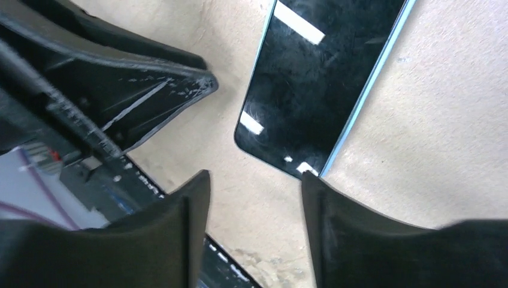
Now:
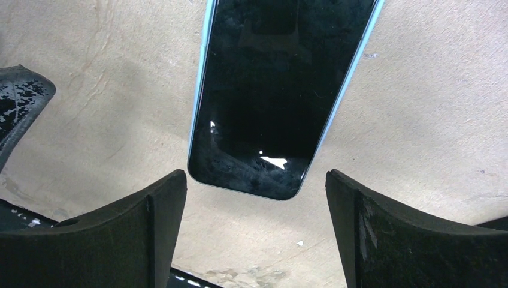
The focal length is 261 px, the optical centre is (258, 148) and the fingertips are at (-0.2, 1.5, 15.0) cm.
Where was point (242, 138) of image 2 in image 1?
[278, 117]
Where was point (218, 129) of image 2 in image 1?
[262, 106]
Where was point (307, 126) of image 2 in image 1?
[334, 114]
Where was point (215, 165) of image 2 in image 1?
[254, 135]
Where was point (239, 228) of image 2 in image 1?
[269, 211]
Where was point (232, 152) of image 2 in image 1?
[269, 128]
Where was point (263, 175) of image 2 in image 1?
[291, 153]
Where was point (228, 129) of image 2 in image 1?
[269, 108]
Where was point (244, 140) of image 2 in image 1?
[279, 119]
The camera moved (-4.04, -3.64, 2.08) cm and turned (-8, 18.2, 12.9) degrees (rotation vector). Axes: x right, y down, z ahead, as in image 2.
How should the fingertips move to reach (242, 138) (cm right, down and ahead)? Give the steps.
Same point in image 1: (278, 117)
Lens distortion: small
Corrected for the turn = (278, 117) rotated by (8, -18.2, -12.9) degrees = (181, 83)
Disparity in x = 181 - 242 = -61 px
Pixels from centre = 181 - 258 = -77 px
Depth = (focal length * move right - pixels from centre * move ahead) / disparity = (261 * (-4.04) - (-77) * 2.08) / (-61) = (-1054.44 - (-160.16)) / (-61) = -894.28 / (-61) = 14.7 cm
Right of the camera = (x - centre x) * depth / focal length = (242 - 258) * 14.7 / 261 = -0.9 cm
Down from the camera = (y - centre y) * depth / focal length = (138 - 148) * 14.7 / 261 = -0.6 cm
Offset = (right, down, depth) - fingertips = (-0.9, -0.6, 14.7) - (-0.2, 1.5, 15.0) = (-0.7, -2.1, -0.3) cm
If I closed now, would that point be between the fingertips? maybe
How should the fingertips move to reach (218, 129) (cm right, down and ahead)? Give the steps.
Same point in image 1: (262, 106)
Lens distortion: small
Corrected for the turn = (262, 106) rotated by (8, -18.2, -12.9) degrees = (161, 74)
Disparity in x = 161 - 218 = -57 px
Pixels from centre = 161 - 258 = -97 px
Depth = (focal length * move right - pixels from centre * move ahead) / disparity = (261 * (-4.04) - (-97) * 2.08) / (-57) = (-1054.44 - (-201.76)) / (-57) = -852.68 / (-57) = 15.0 cm
Right of the camera = (x - centre x) * depth / focal length = (218 - 258) * 15.0 / 261 = -2.3 cm
Down from the camera = (y - centre y) * depth / focal length = (129 - 148) * 15.0 / 261 = -1.1 cm
Offset = (right, down, depth) - fingertips = (-2.3, -1.1, 15.0) - (-0.2, 1.5, 15.0) = (-2.1, -2.6, 0.0) cm
If I closed now, would that point be between the fingertips? no
